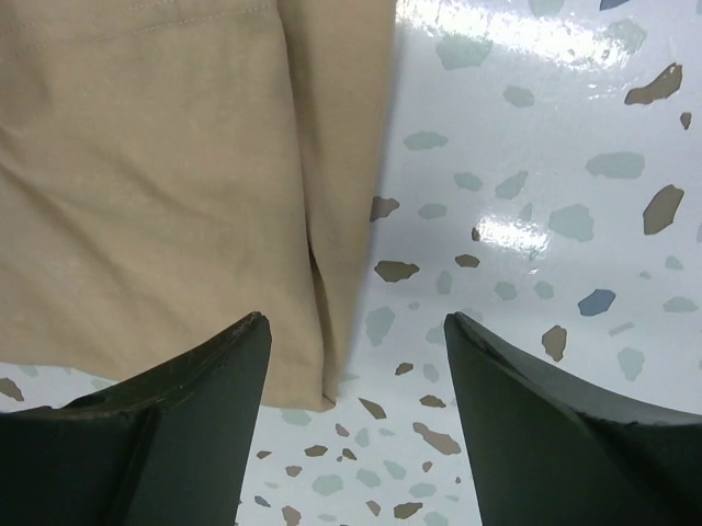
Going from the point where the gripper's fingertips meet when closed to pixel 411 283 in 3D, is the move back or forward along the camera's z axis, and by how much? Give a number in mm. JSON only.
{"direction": "forward", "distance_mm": 46}

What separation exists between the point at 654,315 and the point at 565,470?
15.9 cm

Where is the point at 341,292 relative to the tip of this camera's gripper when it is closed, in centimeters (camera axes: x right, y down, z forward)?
(-0.7, -0.8, 4.5)

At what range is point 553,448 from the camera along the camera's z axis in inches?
2.67

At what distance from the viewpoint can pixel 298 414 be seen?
0.775ft

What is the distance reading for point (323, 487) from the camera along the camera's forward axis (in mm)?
258

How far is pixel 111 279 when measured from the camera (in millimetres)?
211

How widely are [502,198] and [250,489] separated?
0.744 feet

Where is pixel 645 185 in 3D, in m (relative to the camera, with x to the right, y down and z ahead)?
(0.112, -0.033, 0.167)

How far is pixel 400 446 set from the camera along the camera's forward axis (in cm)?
23.7

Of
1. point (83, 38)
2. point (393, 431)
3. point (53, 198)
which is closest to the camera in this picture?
point (83, 38)

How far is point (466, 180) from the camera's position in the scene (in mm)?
174

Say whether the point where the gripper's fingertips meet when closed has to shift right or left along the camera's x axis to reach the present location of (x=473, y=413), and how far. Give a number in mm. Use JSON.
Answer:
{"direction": "right", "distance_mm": 32}

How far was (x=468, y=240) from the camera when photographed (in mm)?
184

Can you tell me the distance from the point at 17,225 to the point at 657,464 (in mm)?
256

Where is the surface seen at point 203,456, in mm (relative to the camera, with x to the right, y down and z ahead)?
(-32, 39, 88)

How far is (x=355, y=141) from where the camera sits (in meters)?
0.169

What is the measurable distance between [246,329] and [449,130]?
0.351 ft

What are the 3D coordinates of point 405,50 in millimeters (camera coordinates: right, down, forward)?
(17, -80, 158)

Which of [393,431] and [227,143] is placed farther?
[393,431]

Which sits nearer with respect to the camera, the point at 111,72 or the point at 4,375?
the point at 111,72

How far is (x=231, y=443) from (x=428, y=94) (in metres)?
0.136

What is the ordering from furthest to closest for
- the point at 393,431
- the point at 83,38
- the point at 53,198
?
1. the point at 393,431
2. the point at 53,198
3. the point at 83,38

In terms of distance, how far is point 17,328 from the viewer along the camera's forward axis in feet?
0.726

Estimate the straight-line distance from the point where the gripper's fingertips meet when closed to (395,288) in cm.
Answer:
5.2

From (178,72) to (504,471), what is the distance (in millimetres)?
172

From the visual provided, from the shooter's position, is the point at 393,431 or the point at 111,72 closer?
the point at 111,72
